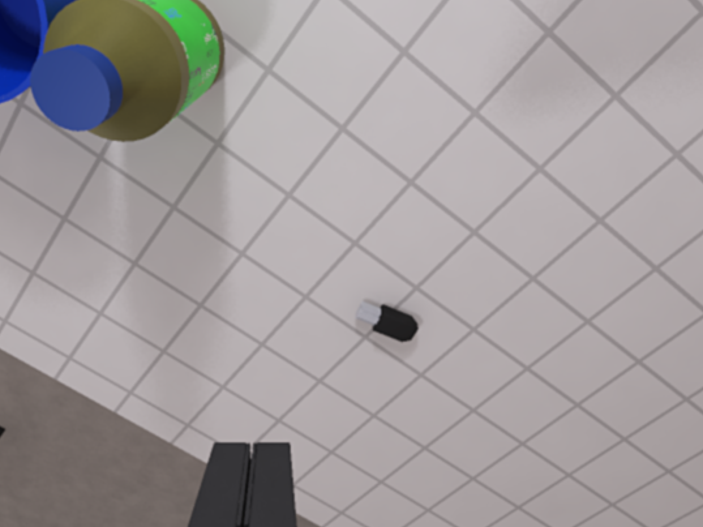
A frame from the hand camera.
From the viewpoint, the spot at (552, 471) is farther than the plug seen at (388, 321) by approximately 9 centimeters.
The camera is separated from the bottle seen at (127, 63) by 21 centimeters.
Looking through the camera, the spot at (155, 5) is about 23 centimeters away.
